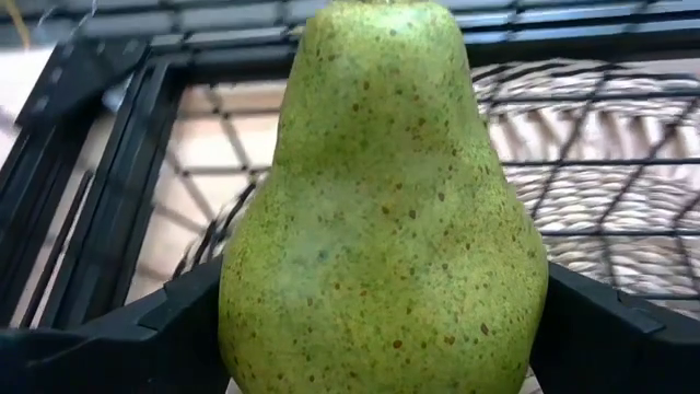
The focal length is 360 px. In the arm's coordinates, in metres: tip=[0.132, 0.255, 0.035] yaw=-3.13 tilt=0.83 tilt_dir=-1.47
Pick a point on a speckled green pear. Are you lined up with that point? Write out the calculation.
Speckled green pear: at (382, 208)
Where the gripper would land, going straight down: (384, 261)
Error right in the image ≈ 0.000 m
Error up in the image ≈ -0.005 m (as if seen from straight overhead; perspective puts the point's pixel above the landing spot)
Image right, in the arm's axes = (cos(yaw), sin(yaw)) = (cos(-3.13), sin(-3.13)) = (-1.000, -0.012)
Image up, in the arm's axes = (-sin(yaw), cos(yaw)) = (0.012, -1.000)
Move = error right × image right + error up × image up = 0.000 × (-1.000, -0.012) + (-0.005) × (0.012, -1.000) = (0.000, 0.005) m
Target = tip + move = (0.132, 0.255) + (0.000, 0.005) = (0.132, 0.260) m
Distance to move = √(0.000² + 0.005²) = 0.005 m
Lined up (within 0.02 m)? 0.005 < 0.02, so yes
